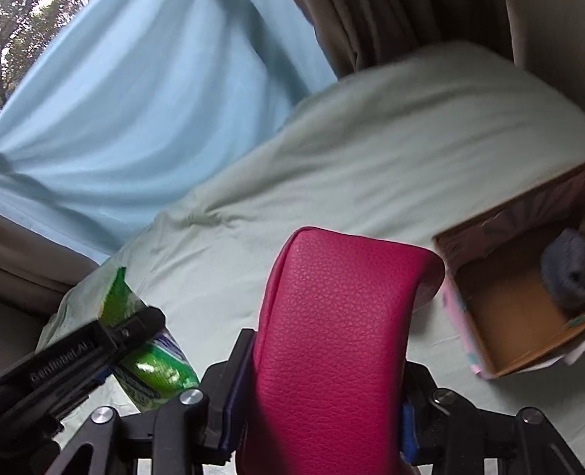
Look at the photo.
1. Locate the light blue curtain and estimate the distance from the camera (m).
(122, 107), 0.766 m
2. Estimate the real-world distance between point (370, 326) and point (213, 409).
roughly 0.048 m
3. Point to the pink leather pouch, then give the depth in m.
(334, 359), 0.079 m
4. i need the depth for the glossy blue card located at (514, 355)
I can't tell, because I don't see any glossy blue card.
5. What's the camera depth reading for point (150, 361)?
roughly 0.156 m
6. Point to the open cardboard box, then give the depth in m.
(505, 318), 0.310 m
